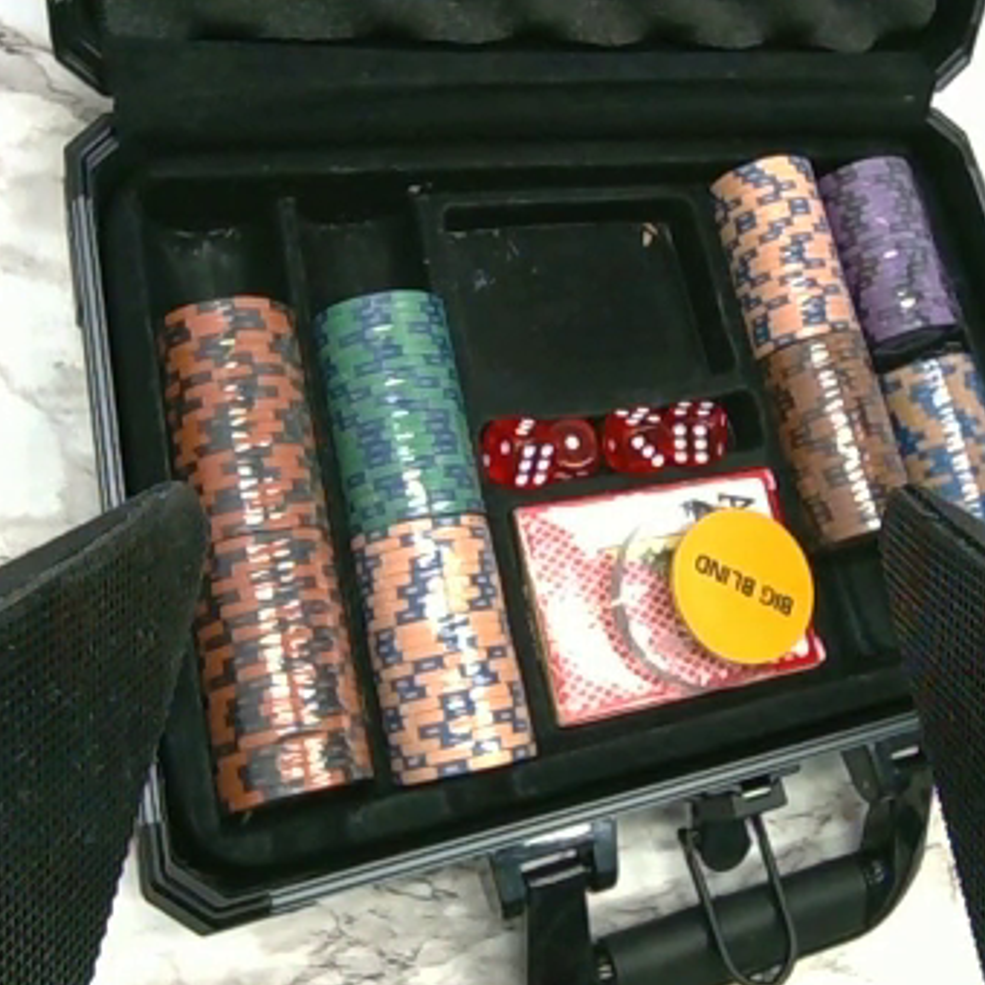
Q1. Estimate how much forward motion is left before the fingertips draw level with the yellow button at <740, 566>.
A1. 3.8 in.

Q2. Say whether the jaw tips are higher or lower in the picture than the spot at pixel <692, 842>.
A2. Higher.

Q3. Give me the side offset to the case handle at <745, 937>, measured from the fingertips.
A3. Right 2.0 in.

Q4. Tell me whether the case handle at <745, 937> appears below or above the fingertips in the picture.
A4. Below.

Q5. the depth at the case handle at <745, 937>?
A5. 13.1 in.

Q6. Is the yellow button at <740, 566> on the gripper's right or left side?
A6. Right.

